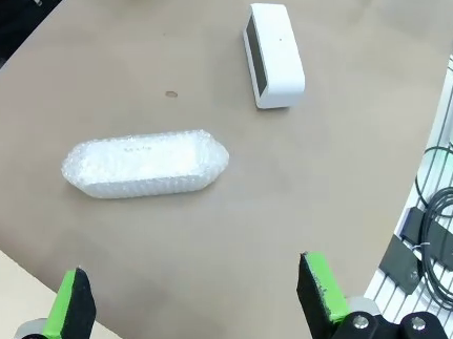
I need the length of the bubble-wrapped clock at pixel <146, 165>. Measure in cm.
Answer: 18.4 centimeters.
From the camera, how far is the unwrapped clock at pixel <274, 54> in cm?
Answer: 44.2 centimeters.
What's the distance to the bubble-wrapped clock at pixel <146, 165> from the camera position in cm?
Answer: 39.5 centimeters.
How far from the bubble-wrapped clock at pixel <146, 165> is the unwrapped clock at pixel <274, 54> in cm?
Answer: 20.8 centimeters.
